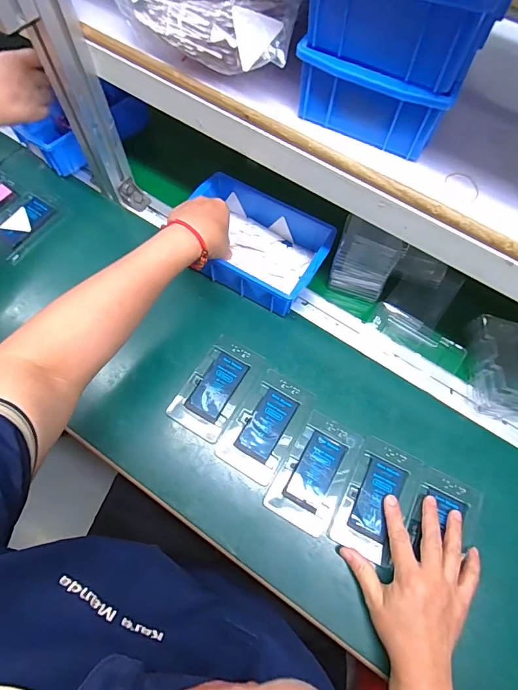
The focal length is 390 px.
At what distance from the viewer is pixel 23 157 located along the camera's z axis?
2.132ft

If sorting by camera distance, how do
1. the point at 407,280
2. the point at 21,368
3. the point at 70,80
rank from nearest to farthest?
1. the point at 21,368
2. the point at 70,80
3. the point at 407,280

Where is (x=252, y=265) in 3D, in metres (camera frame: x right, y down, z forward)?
(-0.009, -0.113, 0.549)

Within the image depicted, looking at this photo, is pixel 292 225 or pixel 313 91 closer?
pixel 313 91

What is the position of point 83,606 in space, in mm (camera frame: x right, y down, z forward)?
(-107, 159, 236)

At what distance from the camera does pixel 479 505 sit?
1.512ft

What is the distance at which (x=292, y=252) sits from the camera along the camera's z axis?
0.57 meters

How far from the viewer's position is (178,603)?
280 millimetres

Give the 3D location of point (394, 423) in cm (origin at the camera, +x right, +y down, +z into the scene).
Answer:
(17.1, 9.8, 48.8)

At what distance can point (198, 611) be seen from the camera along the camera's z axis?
285mm

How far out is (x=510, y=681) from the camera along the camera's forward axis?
1.355 feet

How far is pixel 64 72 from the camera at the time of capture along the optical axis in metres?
0.43

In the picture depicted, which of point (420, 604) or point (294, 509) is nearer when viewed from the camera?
point (420, 604)

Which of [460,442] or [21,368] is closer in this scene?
[21,368]

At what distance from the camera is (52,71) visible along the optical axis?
0.44 metres

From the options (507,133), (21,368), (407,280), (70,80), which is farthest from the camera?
(407,280)

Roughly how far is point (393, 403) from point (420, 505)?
12.2 centimetres

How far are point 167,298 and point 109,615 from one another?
1.234 feet

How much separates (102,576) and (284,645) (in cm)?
15.1

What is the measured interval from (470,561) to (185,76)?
1.941ft

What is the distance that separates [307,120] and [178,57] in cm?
14.6

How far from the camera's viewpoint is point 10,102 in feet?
1.64

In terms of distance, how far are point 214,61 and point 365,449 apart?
44.2cm
